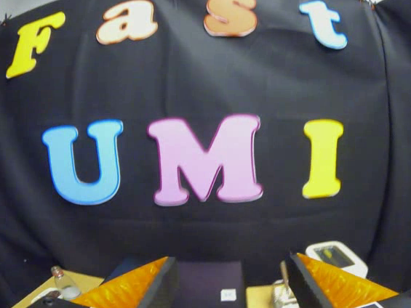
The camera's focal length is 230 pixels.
### Which one is more in the foreground, pixel (284,301) or the dark toaster oven at (209,307)?
the dark toaster oven at (209,307)

### what is distance between the dark toaster oven at (209,307) and pixel (138,18)
No need to be exact.
102 cm

### Say the depth of pixel (149,114). No need to be exact.
75 cm

### how far is pixel (407,137) from pixel (284,301) in real life
No need to be exact.
83 cm

### How far is pixel (333,44) from where the picture was taken? No need to be exact.
70 cm

### Where along the depth axis is pixel (333,22), counting from the camera? No need to be exact.
69 cm

### If I'm looking through this camera, how far away is pixel (407,137)? No need to be exact.
68 cm

